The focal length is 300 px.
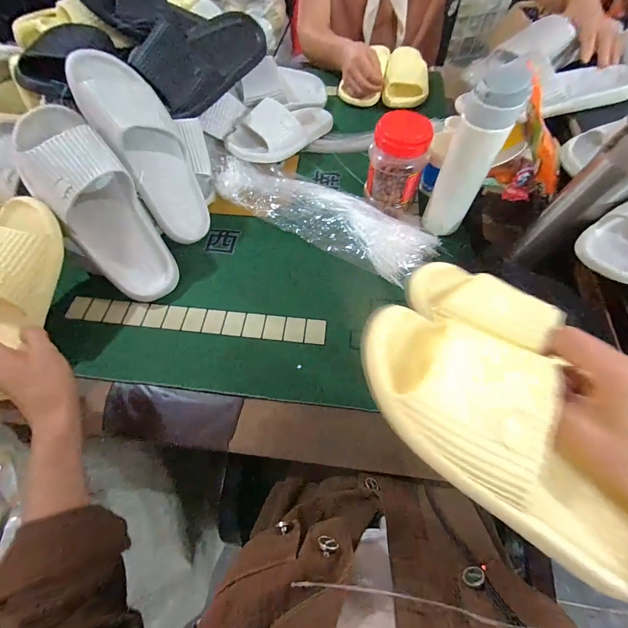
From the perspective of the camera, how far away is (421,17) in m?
0.802

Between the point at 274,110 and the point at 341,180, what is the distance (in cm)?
17.7

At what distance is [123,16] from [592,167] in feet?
2.313

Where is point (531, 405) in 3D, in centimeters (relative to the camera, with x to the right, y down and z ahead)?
(13.5, 5.7, 18.6)

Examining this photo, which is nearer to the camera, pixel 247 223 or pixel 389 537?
pixel 389 537

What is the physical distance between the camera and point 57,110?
0.411 metres

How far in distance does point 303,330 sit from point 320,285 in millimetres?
84

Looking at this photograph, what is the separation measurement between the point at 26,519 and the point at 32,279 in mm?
273

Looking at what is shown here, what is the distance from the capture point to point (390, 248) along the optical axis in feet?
1.569

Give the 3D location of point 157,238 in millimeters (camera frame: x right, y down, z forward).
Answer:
(-245, -118, 469)

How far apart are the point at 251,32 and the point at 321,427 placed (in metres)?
0.690

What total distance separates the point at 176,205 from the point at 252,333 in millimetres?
252

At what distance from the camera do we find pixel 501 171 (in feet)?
1.659

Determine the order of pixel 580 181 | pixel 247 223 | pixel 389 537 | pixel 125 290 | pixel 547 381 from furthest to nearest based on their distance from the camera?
pixel 247 223 > pixel 125 290 > pixel 580 181 > pixel 389 537 > pixel 547 381

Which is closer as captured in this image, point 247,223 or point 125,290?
point 125,290

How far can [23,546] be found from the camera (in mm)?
270

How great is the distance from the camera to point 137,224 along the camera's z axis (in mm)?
450

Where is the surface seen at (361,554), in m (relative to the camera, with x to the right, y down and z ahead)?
(0.048, 0.242, 0.302)

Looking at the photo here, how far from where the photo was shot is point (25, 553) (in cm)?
26.8

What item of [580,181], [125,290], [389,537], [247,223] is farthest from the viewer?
[247,223]

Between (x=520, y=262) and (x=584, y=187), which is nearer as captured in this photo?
(x=584, y=187)

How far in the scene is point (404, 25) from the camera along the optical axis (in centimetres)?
80.4

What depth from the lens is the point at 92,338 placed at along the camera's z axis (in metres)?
0.442
